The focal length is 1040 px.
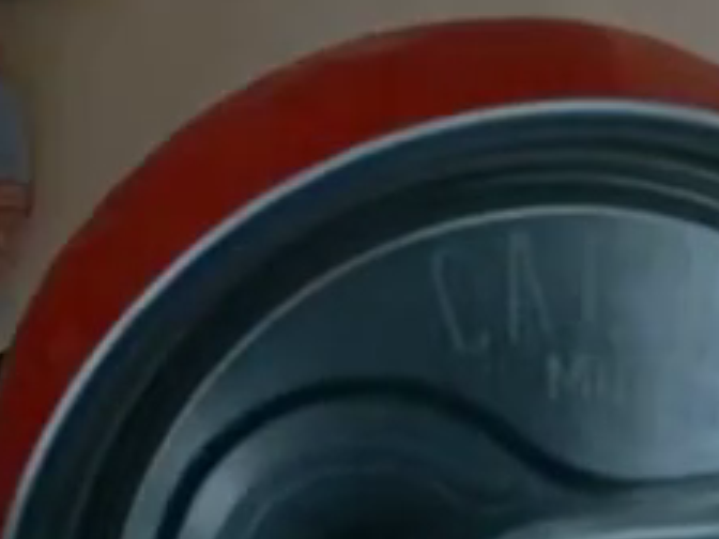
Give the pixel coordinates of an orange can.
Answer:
(585, 402)

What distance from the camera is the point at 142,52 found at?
181 millimetres

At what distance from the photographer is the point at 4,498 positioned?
6.3cm

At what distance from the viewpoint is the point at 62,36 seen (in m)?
0.181

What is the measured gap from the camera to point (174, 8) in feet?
0.592

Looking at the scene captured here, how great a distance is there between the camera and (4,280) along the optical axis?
0.578 ft

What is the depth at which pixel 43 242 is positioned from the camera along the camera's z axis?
7.11 inches
